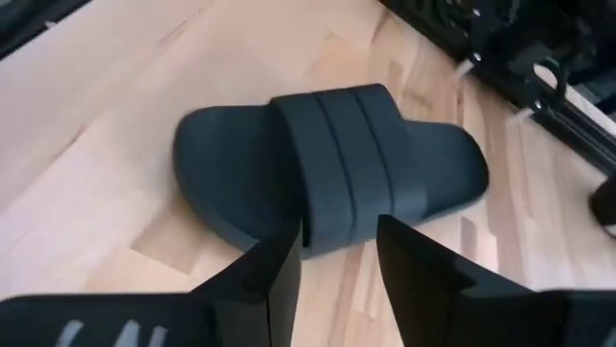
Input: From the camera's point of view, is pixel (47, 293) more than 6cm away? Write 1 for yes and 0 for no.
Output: 1
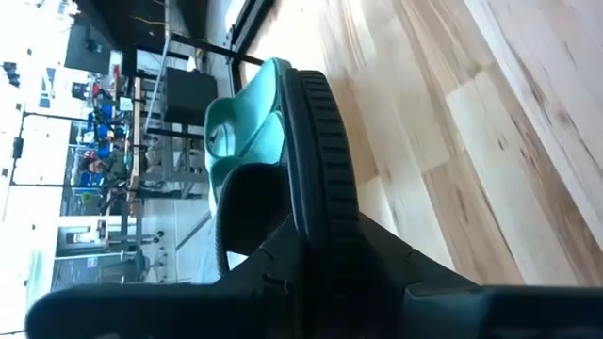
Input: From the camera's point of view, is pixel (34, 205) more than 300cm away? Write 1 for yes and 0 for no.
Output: 1
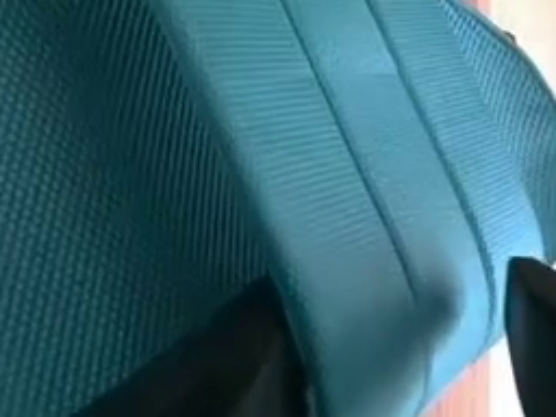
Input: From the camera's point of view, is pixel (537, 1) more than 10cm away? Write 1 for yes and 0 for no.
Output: 1
